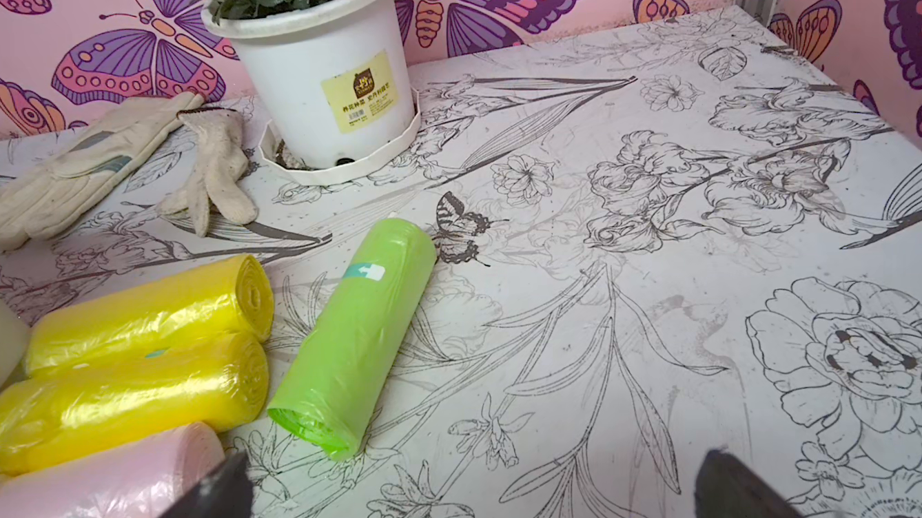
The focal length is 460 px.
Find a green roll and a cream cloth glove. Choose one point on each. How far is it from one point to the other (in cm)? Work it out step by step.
Green roll: pixel (323, 403), depth ≈ 22.8 cm
Cream cloth glove: pixel (34, 208), depth ≈ 45.7 cm
Difference in the image plane ≈ 37.3 cm
Depth difference = 45.7 − 22.8 = 22.9 cm
Total distance = √(difference in the image plane² + depth difference²) = √(37.3² + 22.9²) = 43.8 cm
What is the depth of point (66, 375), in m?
0.260
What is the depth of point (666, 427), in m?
0.239
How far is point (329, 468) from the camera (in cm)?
25.1
